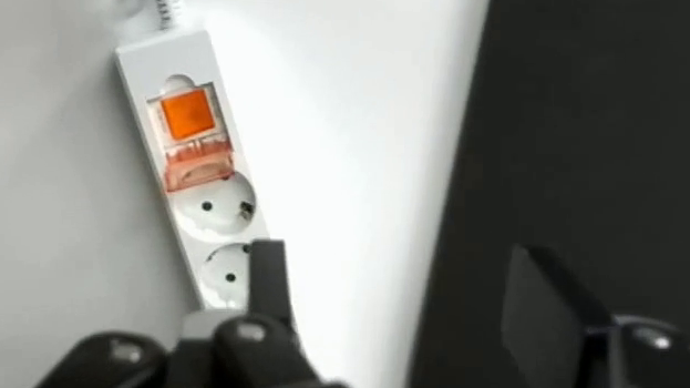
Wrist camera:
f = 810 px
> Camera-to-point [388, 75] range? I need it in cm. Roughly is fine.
42 centimetres, roughly.
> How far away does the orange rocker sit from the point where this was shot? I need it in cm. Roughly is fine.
The depth is 38 centimetres.
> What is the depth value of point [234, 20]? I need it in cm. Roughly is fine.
It's roughly 40 centimetres from the lens.
